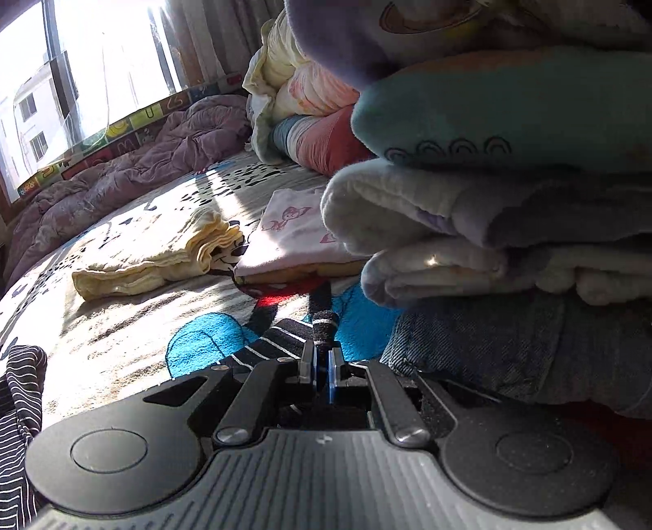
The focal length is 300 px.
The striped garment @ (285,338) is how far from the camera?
17.8 centimeters.

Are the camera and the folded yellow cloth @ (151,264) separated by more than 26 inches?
No.

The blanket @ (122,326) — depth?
26.7 centimeters.

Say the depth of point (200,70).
126.6 centimeters.

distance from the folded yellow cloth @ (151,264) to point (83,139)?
156.5 centimeters.

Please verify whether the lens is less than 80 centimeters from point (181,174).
No.

